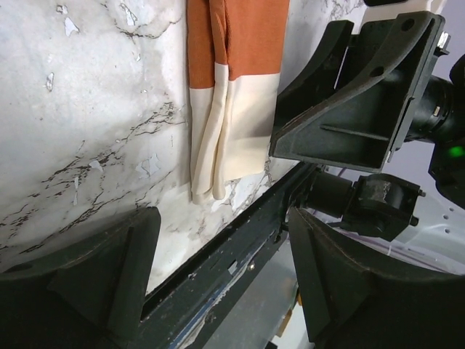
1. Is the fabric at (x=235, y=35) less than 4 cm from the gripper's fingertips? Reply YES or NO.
NO
